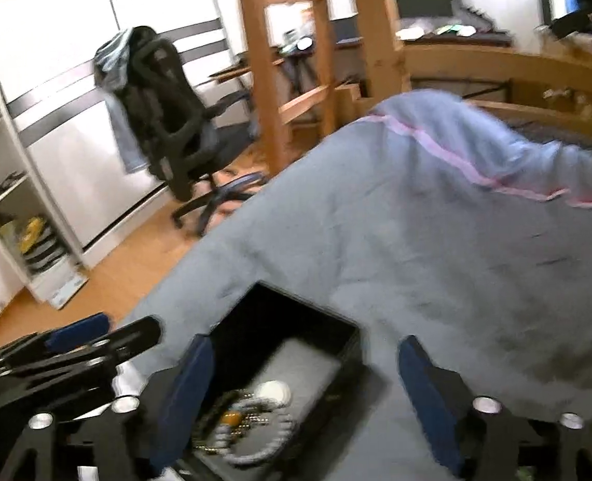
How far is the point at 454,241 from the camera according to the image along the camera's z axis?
36.9 cm

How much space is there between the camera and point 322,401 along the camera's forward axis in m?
0.22

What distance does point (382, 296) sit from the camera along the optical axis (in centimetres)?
34.3

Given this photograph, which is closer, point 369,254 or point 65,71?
point 369,254

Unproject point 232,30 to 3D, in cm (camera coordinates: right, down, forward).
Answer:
(-56.3, -182.4, 232.4)

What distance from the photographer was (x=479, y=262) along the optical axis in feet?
1.11

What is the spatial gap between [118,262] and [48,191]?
2.213 feet

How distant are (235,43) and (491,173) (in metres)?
2.65

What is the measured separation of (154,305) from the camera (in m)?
0.36

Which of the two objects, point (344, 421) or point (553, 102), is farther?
point (553, 102)

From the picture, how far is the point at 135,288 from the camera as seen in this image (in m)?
1.52

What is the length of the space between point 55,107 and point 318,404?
84.99 inches

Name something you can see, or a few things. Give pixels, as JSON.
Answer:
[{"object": "bracelet", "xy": [255, 437]}]

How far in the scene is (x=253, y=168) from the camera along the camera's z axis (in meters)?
2.18

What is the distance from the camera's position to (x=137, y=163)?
53.46 inches

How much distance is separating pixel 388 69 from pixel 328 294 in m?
0.69

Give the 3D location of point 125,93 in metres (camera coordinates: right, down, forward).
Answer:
(-0.744, -0.653, 1.156)

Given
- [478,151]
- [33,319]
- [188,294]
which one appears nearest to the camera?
[188,294]
